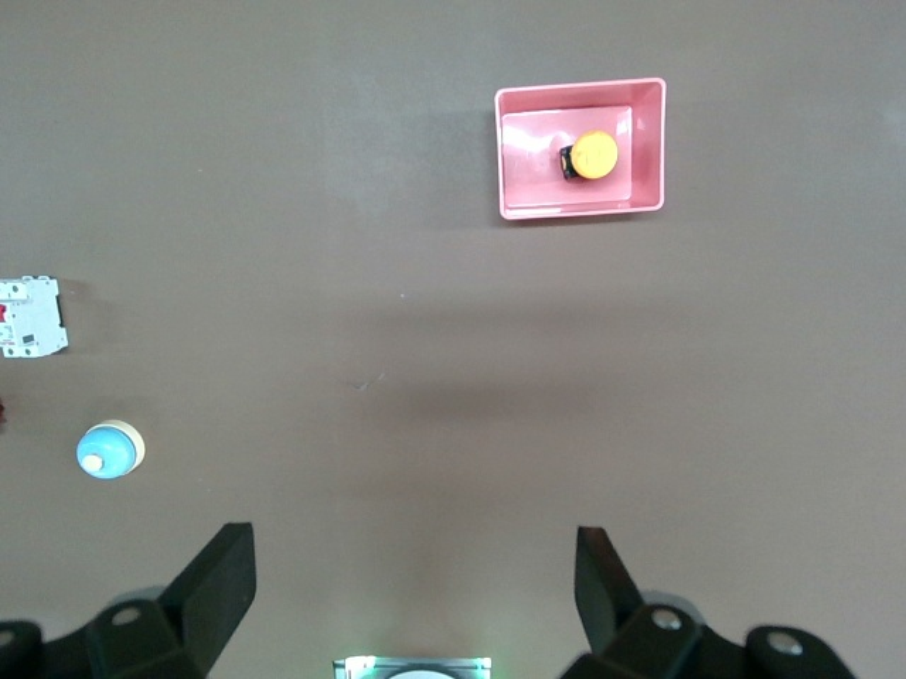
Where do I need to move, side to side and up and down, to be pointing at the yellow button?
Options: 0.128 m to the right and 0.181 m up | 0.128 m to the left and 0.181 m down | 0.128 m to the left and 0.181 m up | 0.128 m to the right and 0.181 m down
0.128 m to the right and 0.181 m up
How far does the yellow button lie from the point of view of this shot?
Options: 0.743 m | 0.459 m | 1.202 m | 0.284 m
0.459 m
